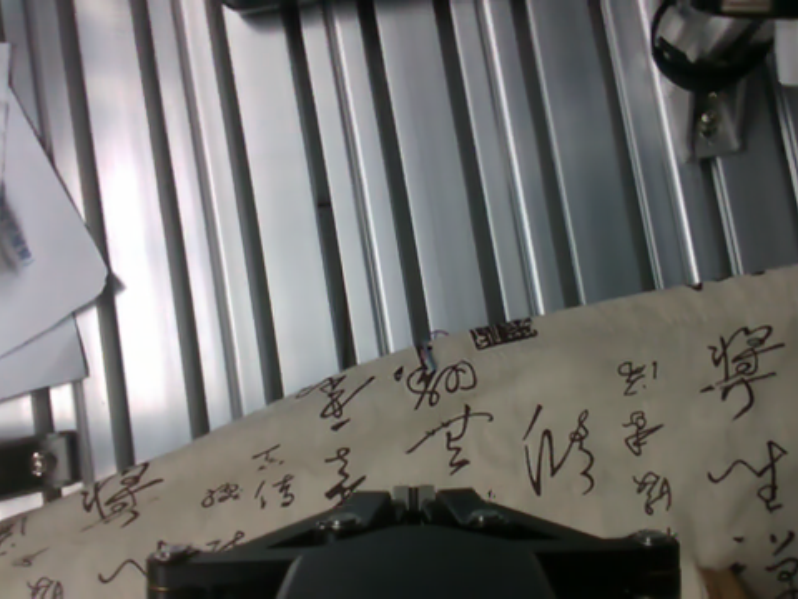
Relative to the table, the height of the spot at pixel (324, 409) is 2.2 centimetres.
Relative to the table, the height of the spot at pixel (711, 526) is 0.0 centimetres.
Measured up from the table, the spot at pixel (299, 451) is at 1.7 centimetres.
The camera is 37.5 centimetres above the table.
